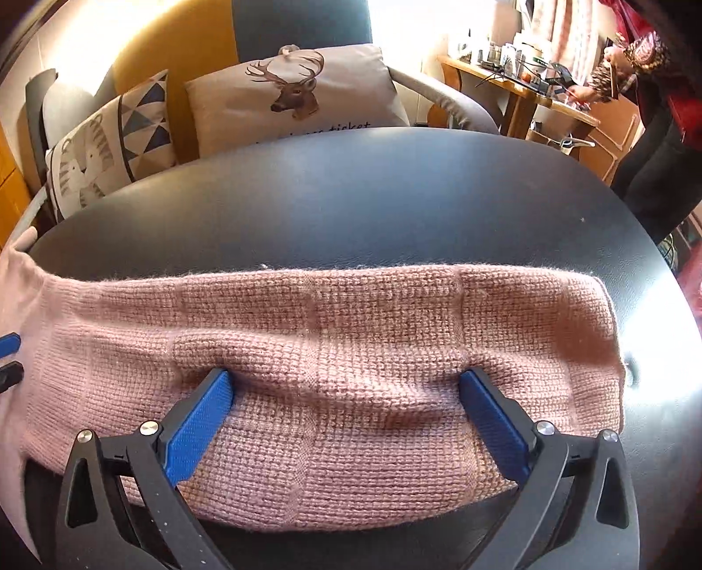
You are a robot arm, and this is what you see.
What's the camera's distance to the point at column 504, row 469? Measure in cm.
Roughly 6.3 centimetres from the viewpoint.
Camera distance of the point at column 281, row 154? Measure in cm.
24.1 centimetres.
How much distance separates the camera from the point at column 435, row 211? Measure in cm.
Estimated at 18.9 centimetres.
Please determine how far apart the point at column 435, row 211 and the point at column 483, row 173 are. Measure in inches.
Straight line: 3.7 inches.
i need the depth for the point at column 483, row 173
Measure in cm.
I'd estimate 22.6 centimetres.
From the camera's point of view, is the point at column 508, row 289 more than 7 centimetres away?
yes
